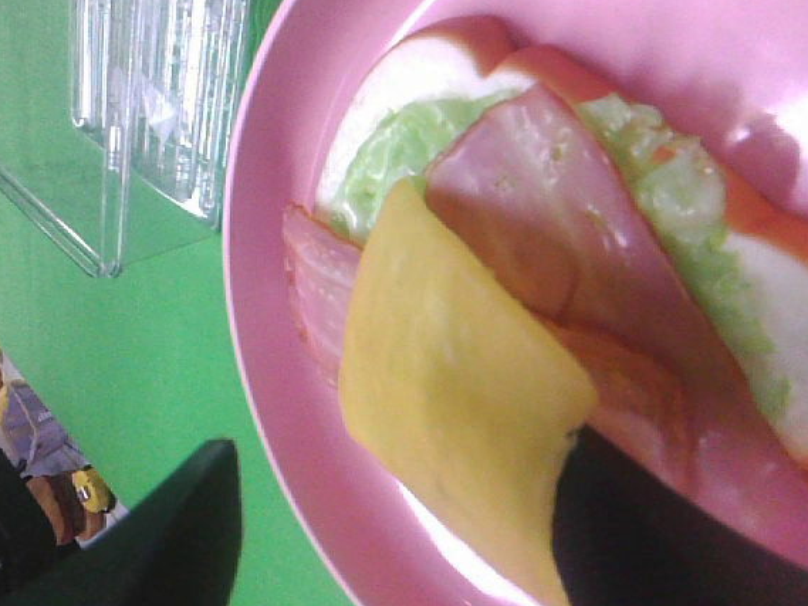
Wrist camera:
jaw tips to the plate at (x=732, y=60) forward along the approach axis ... 4.1 cm
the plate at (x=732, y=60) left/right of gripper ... right
